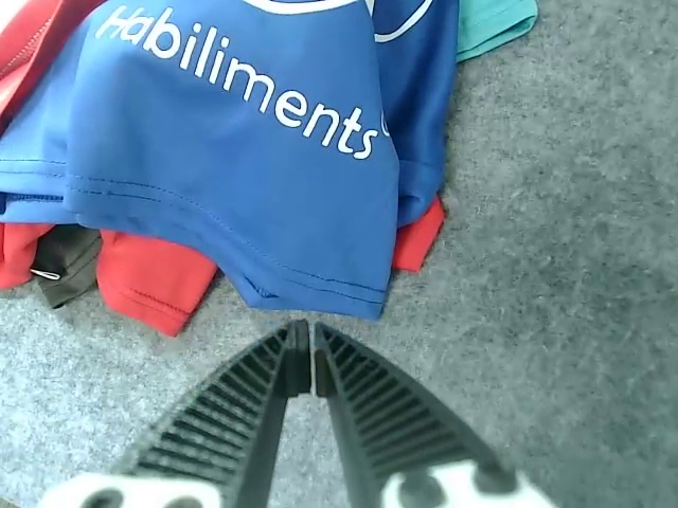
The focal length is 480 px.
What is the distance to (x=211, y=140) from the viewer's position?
203mm

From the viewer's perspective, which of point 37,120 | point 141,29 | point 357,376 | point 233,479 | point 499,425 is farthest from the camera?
point 499,425

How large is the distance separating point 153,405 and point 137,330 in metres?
0.046

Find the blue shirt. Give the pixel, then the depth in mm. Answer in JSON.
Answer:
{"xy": [234, 139], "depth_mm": 199}

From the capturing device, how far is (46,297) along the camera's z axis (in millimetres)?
300

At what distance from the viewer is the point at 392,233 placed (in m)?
0.233

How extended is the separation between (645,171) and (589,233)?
0.148 feet

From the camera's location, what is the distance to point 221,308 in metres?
0.284

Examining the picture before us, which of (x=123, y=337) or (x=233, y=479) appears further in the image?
(x=123, y=337)

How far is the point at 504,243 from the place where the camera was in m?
0.266

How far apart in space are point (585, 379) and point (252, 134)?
0.687ft

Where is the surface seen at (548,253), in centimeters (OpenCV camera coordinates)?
(11.6, -0.1, 26.3)

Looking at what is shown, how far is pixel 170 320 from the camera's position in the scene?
0.888 feet

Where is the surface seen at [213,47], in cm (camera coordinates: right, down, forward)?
(-4.8, -8.0, 18.6)

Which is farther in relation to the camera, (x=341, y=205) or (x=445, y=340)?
(x=445, y=340)

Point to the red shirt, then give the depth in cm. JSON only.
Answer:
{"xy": [149, 279], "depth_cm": 25.7}

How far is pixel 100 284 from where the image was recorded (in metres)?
0.256

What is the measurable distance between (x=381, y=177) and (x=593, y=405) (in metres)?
0.166

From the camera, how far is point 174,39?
0.613 ft
